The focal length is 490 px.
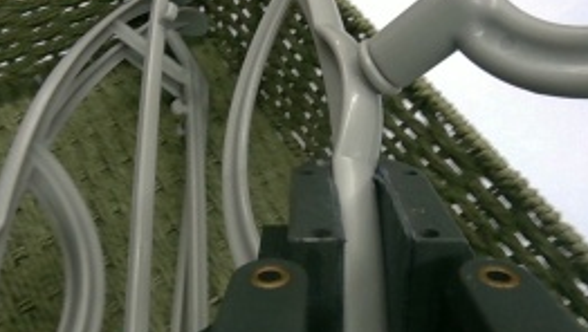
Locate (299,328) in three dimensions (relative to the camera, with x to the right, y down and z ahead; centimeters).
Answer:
(0.1, 2.0, 6.1)

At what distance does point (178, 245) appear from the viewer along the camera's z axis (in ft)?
0.86

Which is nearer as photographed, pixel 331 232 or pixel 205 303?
pixel 331 232

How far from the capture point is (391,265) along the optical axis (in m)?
0.09

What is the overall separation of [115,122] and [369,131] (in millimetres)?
220

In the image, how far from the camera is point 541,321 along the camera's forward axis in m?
0.06

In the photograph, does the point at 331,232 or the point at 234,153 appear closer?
the point at 331,232

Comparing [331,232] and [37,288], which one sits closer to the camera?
[331,232]

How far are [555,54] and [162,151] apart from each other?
0.796ft

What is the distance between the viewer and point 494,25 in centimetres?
8.8

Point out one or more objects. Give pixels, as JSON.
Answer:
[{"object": "grey hanger", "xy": [344, 120]}]

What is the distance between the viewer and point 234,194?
17.7cm

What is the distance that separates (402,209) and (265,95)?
0.24 m

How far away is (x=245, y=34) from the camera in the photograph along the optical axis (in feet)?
1.00

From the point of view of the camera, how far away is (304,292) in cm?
6.7

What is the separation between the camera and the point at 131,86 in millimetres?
310

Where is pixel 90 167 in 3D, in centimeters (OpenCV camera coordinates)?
(-11.4, 0.1, 27.7)

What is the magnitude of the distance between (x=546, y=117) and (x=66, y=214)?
0.34 metres
